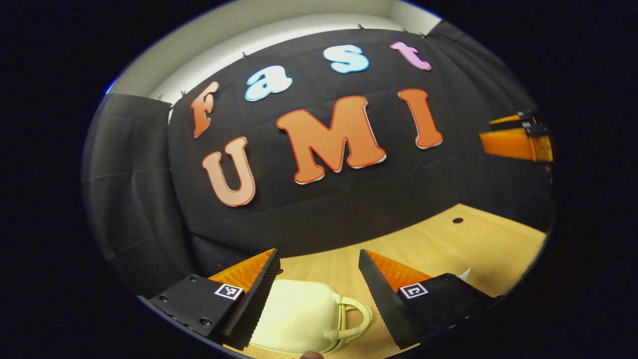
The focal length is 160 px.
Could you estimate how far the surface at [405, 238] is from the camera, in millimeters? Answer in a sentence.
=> The surface at [405, 238] lies at roughly 562 millimetres from the camera.
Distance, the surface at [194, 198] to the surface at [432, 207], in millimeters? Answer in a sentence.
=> The surface at [194, 198] and the surface at [432, 207] sit about 1228 millimetres from each other.
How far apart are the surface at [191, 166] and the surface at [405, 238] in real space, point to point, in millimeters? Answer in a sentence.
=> The 3D distance between the surface at [191, 166] and the surface at [405, 238] comes to 1116 millimetres.
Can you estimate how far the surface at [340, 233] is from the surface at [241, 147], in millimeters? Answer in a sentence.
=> Between the surface at [241, 147] and the surface at [340, 233], the distance is 601 millimetres.
